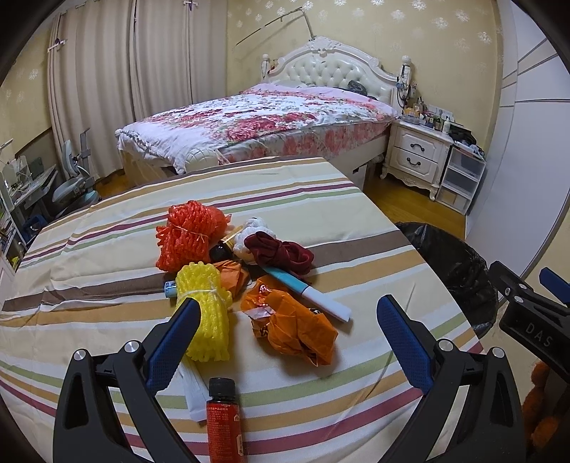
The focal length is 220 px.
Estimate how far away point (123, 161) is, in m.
1.55
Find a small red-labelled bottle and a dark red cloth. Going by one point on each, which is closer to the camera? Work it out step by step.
Small red-labelled bottle: pixel (222, 410), depth ~ 10.7 cm
Dark red cloth: pixel (289, 256), depth ~ 21.1 cm
Depths: 10.7 < 21.1
Closer: small red-labelled bottle
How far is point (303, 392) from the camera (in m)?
0.14
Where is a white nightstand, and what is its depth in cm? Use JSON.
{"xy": [416, 156], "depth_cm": 145.7}
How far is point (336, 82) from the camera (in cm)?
181.7
